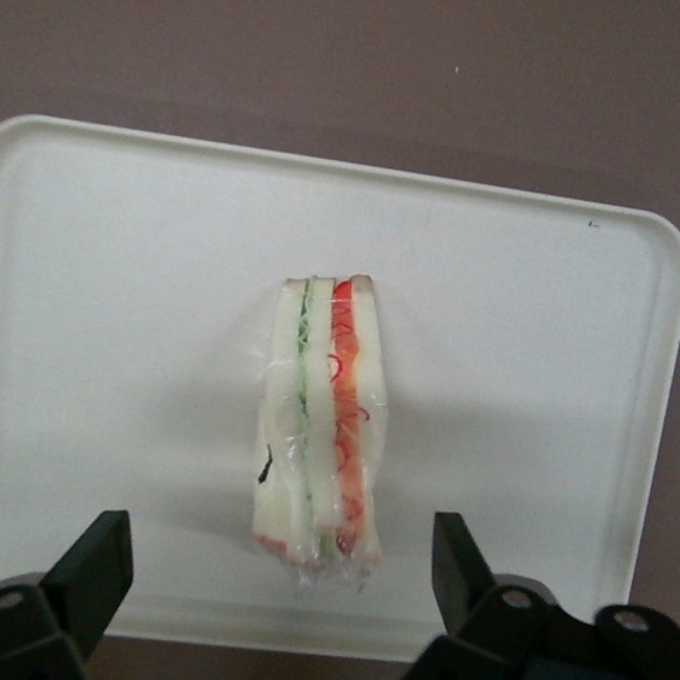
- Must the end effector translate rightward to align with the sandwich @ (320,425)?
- yep
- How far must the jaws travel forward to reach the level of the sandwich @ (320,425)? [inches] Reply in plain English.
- Along the gripper's pointing direction, the sandwich @ (320,425) lies ahead of the fingertips by 2.7 in.
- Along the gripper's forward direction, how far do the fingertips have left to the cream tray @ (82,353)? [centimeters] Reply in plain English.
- Measured along the approach axis, the fingertips are short of the cream tray @ (82,353) by 13.2 cm.
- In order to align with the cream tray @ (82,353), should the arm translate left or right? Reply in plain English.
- To grasp the cream tray @ (82,353), the jaws have to slide left.
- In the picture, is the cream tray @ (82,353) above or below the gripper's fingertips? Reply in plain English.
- In the picture, the cream tray @ (82,353) is above the gripper's fingertips.
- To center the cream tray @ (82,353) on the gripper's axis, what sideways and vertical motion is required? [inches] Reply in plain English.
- The sideways and vertical offset from the gripper's axis to the cream tray @ (82,353) is 4.6 in left and 1.1 in up.
